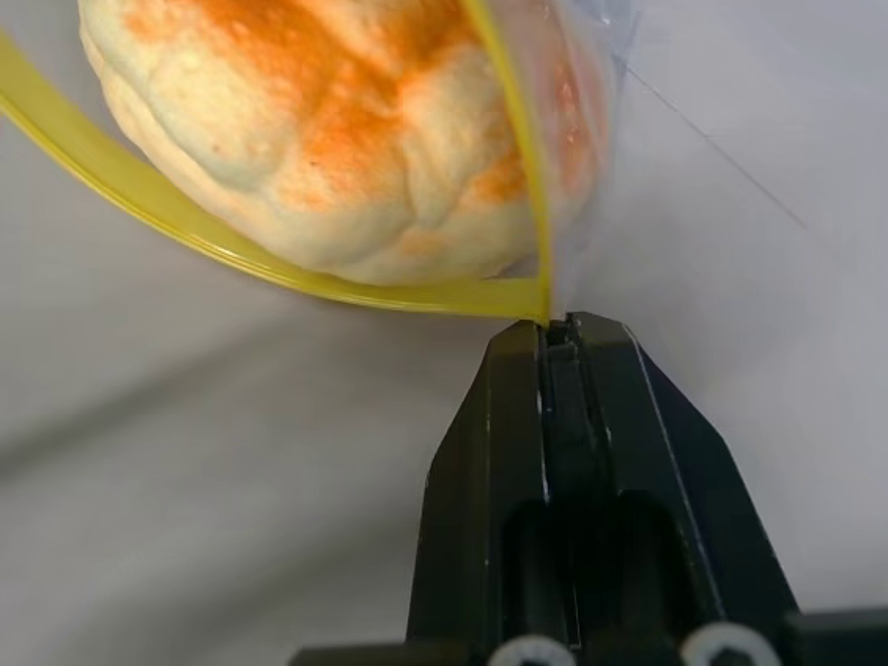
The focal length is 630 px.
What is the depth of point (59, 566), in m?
0.083
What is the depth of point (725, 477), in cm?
6.2
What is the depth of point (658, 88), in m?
0.179
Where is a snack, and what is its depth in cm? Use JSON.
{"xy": [292, 60], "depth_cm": 7.8}
